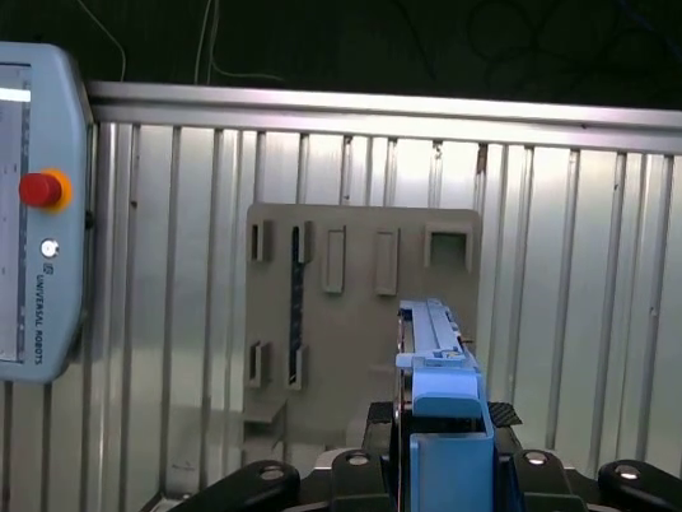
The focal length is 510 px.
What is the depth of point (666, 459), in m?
0.44
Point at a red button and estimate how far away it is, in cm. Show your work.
Pixel: (41, 189)
Opposite edges: (40, 173), (40, 206)
Size in the image = 206 - 173 = 33 px
True size: about 2.7 cm
Distance from the camera = focal length * true size / size in the image = 510 * 2.7 / 33 = 41.7 cm
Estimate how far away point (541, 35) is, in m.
1.23
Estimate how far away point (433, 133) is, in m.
0.45
